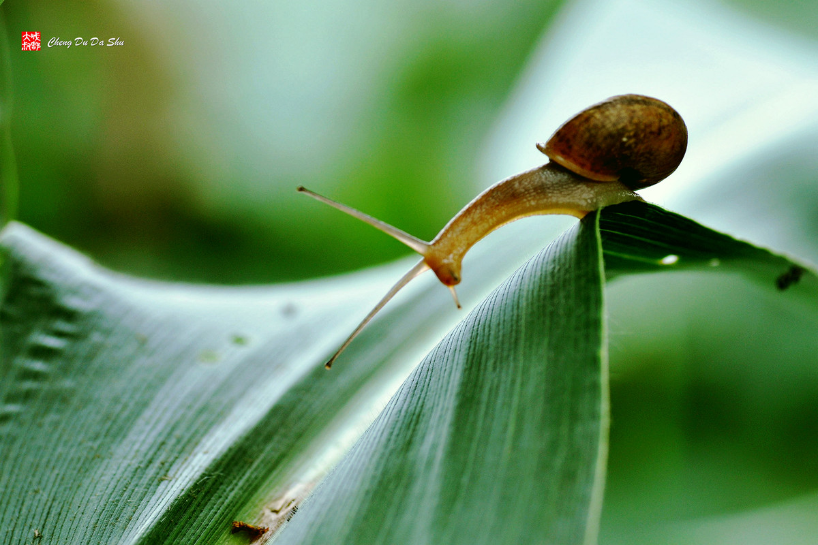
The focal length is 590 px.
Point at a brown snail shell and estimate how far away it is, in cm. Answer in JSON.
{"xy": [622, 140], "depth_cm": 4.7}
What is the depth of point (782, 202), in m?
0.06
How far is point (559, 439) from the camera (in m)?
0.03
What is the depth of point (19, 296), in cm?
6.3
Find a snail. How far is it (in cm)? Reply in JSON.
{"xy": [553, 187], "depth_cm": 5.2}
